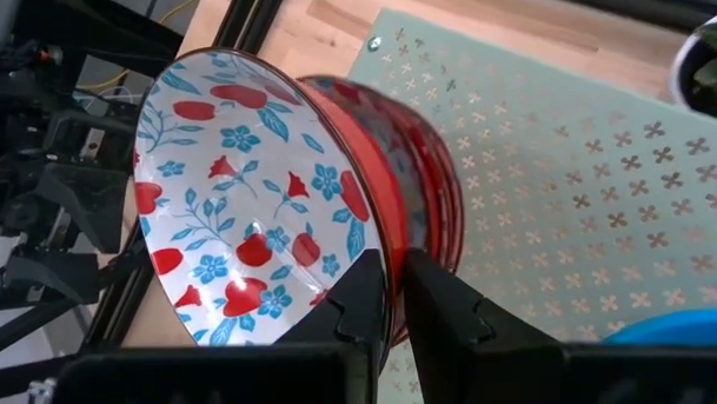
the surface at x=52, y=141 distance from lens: 28.7 cm
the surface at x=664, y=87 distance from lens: 27.0 cm
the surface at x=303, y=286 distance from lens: 15.7 cm
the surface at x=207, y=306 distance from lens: 15.7 cm
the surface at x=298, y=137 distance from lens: 14.2 cm
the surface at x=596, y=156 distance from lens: 17.3 cm
